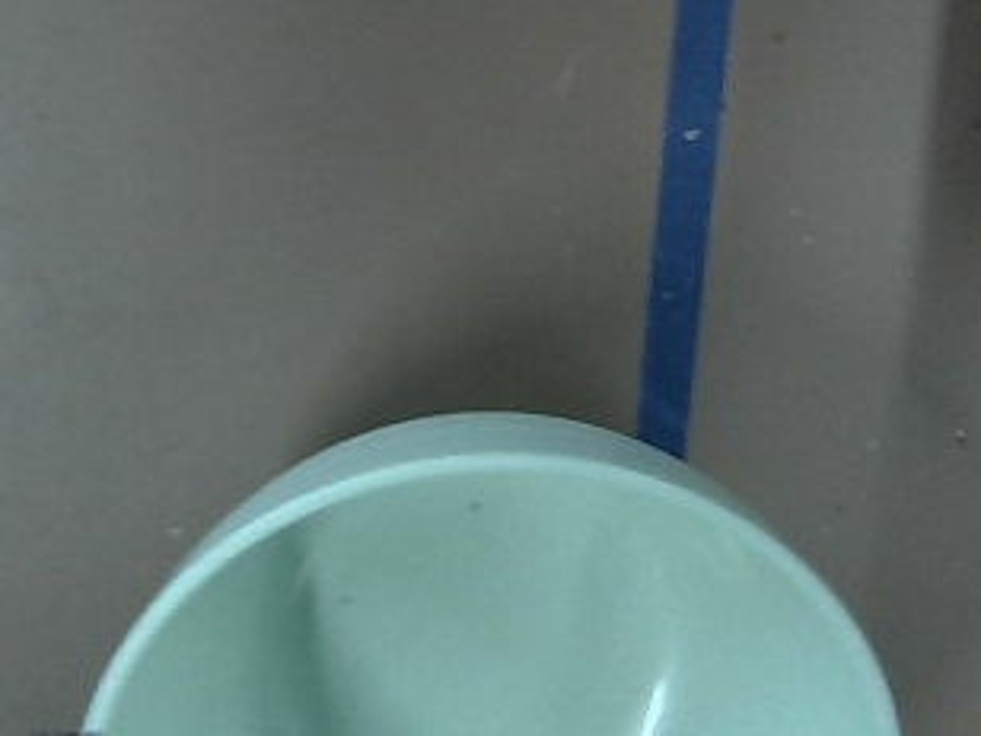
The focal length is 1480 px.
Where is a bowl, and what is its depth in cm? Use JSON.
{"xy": [492, 712], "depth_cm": 29.4}
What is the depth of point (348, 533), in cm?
28.1
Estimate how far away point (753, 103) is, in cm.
25.9
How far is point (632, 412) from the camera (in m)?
0.278
